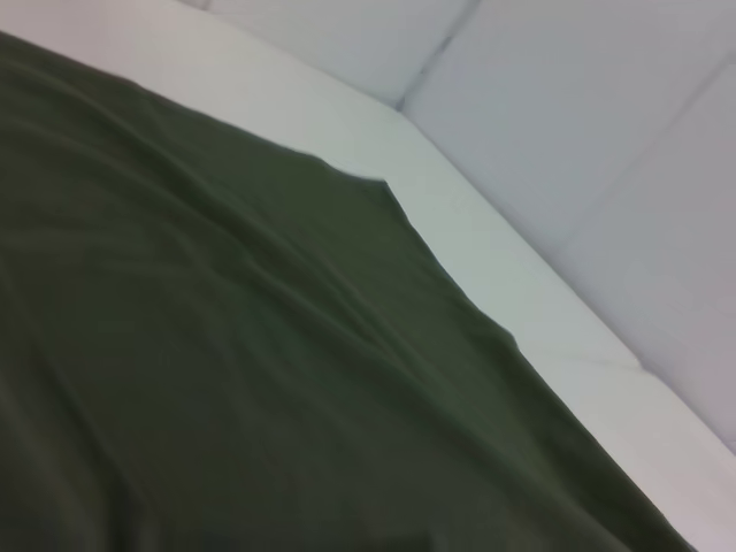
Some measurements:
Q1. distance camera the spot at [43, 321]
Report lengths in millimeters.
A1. 285mm

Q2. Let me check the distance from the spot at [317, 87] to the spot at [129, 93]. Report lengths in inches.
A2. 16.8in

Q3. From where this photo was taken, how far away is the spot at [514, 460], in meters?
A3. 0.407m

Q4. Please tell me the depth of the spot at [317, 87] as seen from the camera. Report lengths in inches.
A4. 36.4in

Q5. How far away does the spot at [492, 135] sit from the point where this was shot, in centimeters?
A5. 103.3cm

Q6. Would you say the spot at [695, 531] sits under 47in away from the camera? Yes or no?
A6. Yes

